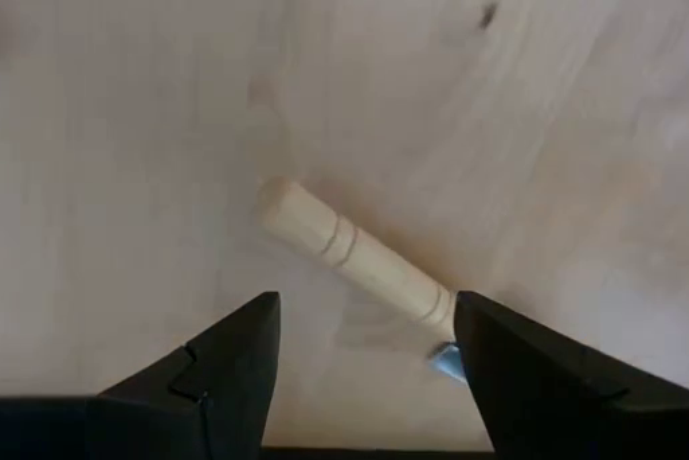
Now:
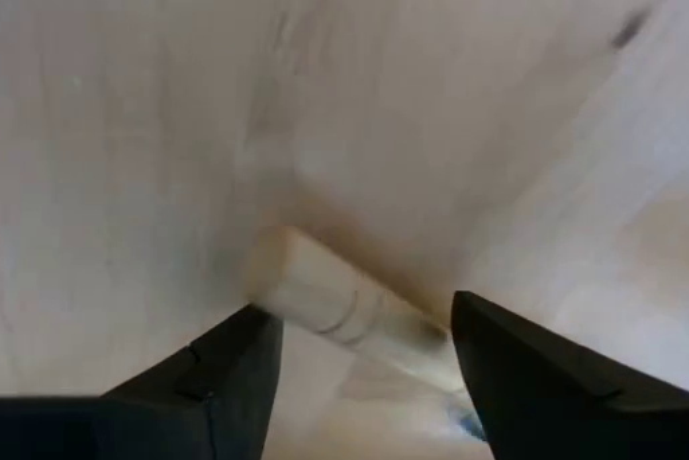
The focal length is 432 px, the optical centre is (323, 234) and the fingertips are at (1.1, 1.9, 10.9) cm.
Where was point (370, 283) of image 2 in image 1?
[347, 223]
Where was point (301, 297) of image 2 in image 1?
[297, 228]
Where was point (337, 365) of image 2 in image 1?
[334, 304]
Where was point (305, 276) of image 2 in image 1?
[298, 213]
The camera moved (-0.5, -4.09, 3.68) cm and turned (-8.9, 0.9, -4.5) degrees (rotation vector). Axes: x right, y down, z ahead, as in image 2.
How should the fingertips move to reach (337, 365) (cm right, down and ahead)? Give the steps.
In image 1: (334, 304)
Lens distortion: small
Corrected for the turn = (334, 304) rotated by (8.9, -0.9, 4.5) degrees = (324, 237)
Parallax in y = 237 − 365 = -128 px
Pixels from centre = 237 − 234 = 3 px
Depth = (focal length × move down − pixels from centre × move ahead) / parallax = (432 × (-4.09) − 3 × 3.68) / (-128) = (-1766.88 − 11.04) / (-128) = -1777.92 / (-128) = 13.9 cm
Right of the camera = (x − centre x) × depth / focal length = (337 − 323) × 13.9 / 432 = 0.5 cm
Down from the camera = (y − centre y) × depth / focal length = (365 − 234) × 13.9 / 432 = 4.2 cm
Offset = (right, down, depth) − fingertips = (0.5, 4.2, 13.9) − (1.1, 1.9, 10.9) = (-0.6, 2.3, 3.0) cm
Is that point where the fingertips would close? no
